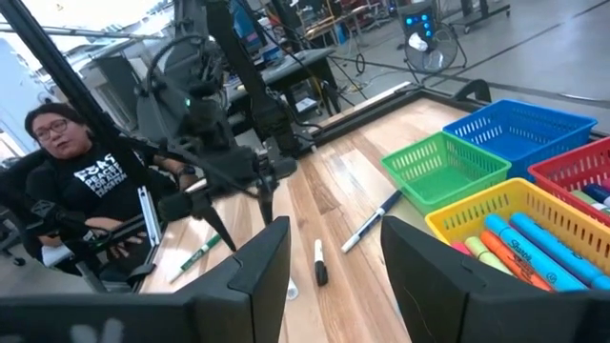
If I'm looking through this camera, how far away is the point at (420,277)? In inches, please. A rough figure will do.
3 in.
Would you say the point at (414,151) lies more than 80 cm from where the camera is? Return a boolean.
False
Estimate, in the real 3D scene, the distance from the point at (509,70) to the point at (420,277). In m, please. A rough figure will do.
3.29 m.
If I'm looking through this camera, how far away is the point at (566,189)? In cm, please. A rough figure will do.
34 cm.
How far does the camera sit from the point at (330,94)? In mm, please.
1662 mm.
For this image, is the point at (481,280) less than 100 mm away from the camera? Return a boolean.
True
